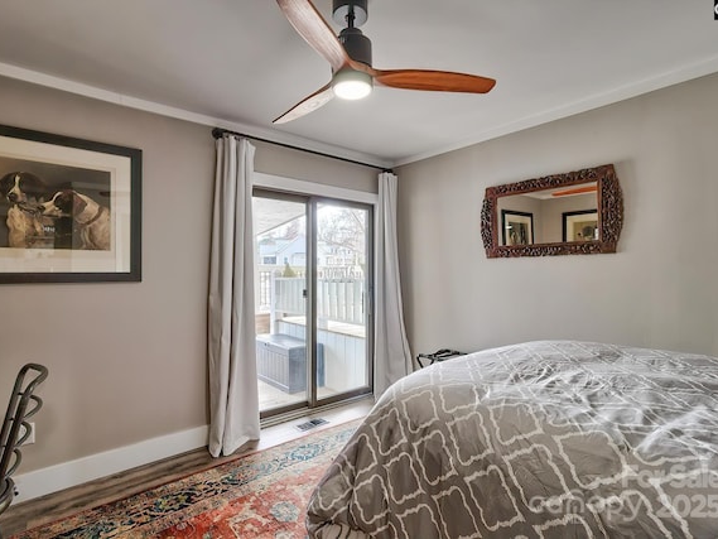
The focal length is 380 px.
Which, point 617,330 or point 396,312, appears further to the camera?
point 396,312

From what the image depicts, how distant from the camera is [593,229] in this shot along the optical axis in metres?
2.73

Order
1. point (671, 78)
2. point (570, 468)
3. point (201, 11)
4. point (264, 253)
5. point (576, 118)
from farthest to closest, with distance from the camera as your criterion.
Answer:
point (264, 253) → point (576, 118) → point (671, 78) → point (201, 11) → point (570, 468)

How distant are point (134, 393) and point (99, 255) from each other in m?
0.94

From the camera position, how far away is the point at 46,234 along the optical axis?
7.21 feet

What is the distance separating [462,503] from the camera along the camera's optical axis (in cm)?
126

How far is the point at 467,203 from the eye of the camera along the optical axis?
349cm

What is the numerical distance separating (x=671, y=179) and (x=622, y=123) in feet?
1.62

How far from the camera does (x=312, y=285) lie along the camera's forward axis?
11.6 ft

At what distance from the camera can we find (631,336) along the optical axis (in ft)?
8.40

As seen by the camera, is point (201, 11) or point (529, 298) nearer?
point (201, 11)

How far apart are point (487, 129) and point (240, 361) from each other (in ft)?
9.04

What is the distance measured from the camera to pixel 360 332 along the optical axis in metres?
4.01

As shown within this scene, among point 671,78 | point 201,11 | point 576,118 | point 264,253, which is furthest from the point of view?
point 264,253

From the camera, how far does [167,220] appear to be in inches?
105

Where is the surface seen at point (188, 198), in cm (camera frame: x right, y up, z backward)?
(-125, 52, -276)

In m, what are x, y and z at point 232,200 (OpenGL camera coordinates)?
(-0.94, 0.52, -2.83)

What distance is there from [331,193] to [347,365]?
173 centimetres

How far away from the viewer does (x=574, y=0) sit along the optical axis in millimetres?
1733

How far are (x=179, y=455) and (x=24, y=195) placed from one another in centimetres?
192

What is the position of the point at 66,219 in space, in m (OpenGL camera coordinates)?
(-1.77, 0.31, -2.27)

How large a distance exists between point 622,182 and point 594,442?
2.16 meters
